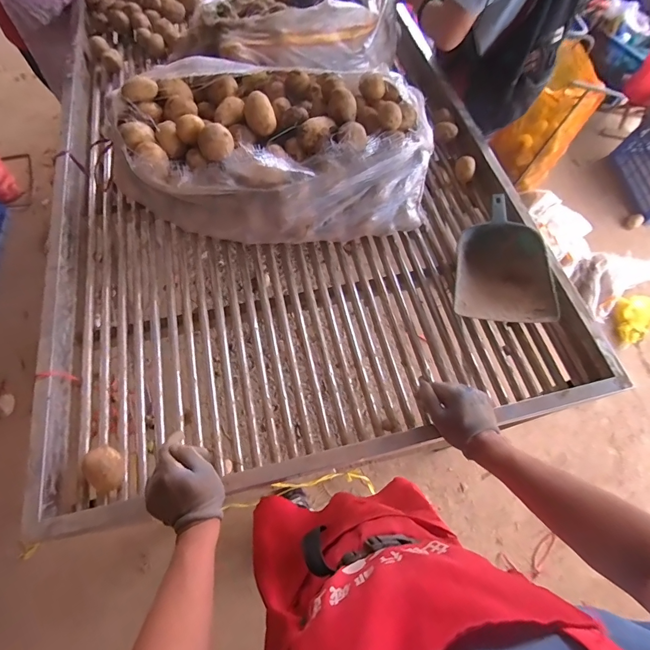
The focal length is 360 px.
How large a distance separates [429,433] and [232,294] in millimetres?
459

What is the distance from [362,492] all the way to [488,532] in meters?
0.529

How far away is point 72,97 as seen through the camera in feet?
2.997

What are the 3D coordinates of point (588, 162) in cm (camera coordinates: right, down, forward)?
(153.9, -94.6, 211.8)

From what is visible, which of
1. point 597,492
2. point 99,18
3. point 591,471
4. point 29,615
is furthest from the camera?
point 591,471

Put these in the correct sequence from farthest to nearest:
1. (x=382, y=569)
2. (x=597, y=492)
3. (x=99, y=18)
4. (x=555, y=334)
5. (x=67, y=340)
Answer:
(x=99, y=18) > (x=555, y=334) > (x=67, y=340) > (x=597, y=492) > (x=382, y=569)

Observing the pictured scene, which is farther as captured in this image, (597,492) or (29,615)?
(29,615)

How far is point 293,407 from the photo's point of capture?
1479 mm

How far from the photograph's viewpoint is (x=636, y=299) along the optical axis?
177.8 cm

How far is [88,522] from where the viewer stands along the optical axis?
1.738 ft

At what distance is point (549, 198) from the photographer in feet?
5.329

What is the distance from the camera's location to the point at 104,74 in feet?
3.347

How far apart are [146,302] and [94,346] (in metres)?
0.125

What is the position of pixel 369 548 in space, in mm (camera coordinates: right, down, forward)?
(58, 294, 477)

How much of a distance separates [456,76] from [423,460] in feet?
4.339

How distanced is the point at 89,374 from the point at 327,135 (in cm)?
63.1

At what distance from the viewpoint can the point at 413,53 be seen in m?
1.060

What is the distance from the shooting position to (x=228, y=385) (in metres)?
0.669

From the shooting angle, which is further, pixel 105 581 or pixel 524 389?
pixel 105 581

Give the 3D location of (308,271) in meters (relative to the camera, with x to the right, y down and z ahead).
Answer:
(-0.036, -0.114, 0.774)

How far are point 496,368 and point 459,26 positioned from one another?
81.6 centimetres

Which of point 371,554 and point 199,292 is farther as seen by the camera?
point 199,292

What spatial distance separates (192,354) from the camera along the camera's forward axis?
69.6 cm
